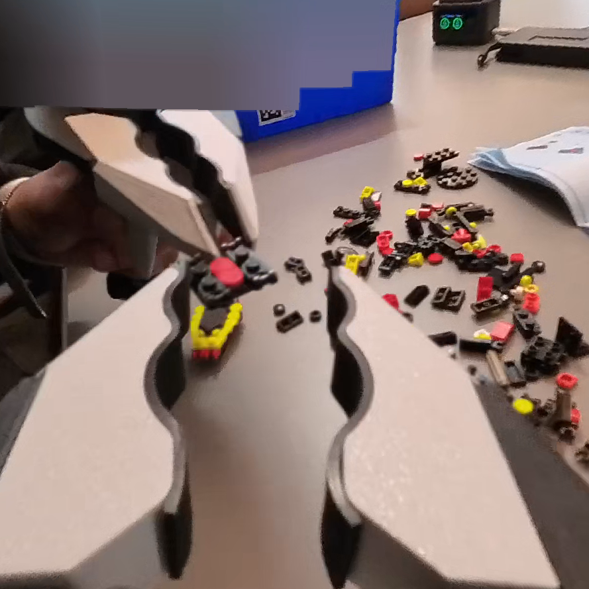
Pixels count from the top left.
Pick the nearer of the point at (269, 159) and the point at (393, 328).
Answer:
the point at (393, 328)
From the viewpoint of this shot, is the point at (60, 306) under 10 inches away?
Answer:
no
2 inches: is the point at (136, 400) farther than that from the camera?
Answer:
yes
